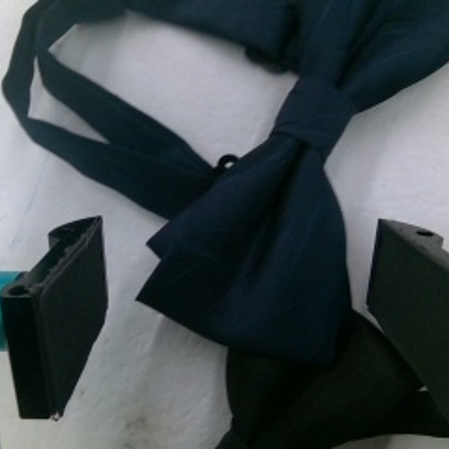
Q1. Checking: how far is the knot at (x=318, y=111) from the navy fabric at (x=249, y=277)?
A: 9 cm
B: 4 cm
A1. B

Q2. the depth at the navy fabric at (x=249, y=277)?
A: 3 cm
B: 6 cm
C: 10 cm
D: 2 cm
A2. C

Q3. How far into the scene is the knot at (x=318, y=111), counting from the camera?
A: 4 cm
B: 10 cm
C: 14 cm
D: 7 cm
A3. B

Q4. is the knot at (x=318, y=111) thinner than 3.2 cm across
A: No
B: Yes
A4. B

